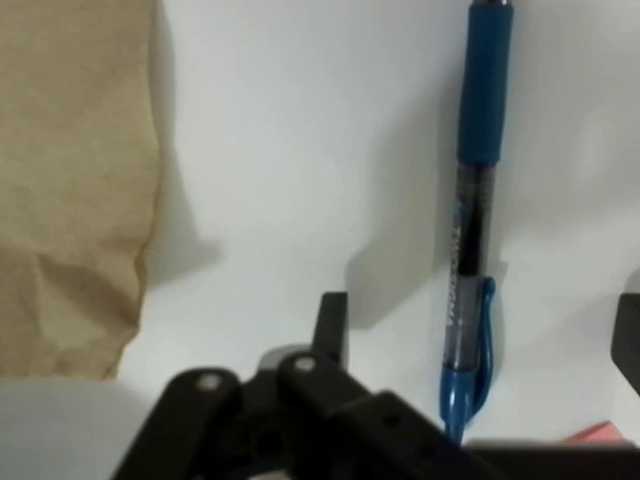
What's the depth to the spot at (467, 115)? 14.1cm
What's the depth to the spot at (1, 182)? 16.7cm
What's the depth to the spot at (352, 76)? 15.1cm
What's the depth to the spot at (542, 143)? 14.8cm
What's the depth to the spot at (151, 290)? 17.4cm
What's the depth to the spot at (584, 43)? 14.1cm
